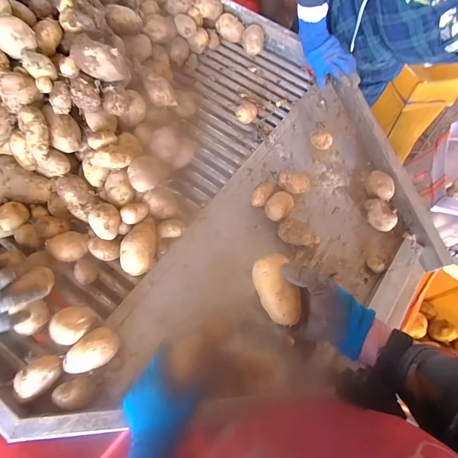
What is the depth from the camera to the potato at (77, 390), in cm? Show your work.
Edges: (55, 405), (96, 380)
Real size across the view ≈ 7.3 cm
Size in pixels = √((96 − 55)² + (405 − 380)²) = 48 px
Focal length ≈ 290 px
Distance from the camera = focal length × real size / size in pixels = 290 × 7.3 / 48 = 44.1 cm
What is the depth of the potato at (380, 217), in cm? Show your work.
Edges: (366, 216), (397, 216)
Real size across the view ≈ 6.5 cm
Size in pixels = 397 − 366 = 31 px
Distance from the camera = focal length × real size / size in pixels = 290 × 6.5 / 31 = 60.8 cm
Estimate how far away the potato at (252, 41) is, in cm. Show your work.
Edges: (253, 23), (253, 56)
Real size across the view ≈ 8.8 cm
Size in pixels = 56 − 23 = 33 px
Distance from the camera = focal length × real size / size in pixels = 290 × 8.8 / 33 = 77.3 cm
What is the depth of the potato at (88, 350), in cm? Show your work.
Edges: (65, 372), (117, 333)
Real size across the view ≈ 10.2 cm
Size in pixels = √((117 − 65)² + (372 − 333)²) = 65 px
Distance from the camera = focal length × real size / size in pixels = 290 × 10.2 / 65 = 45.5 cm
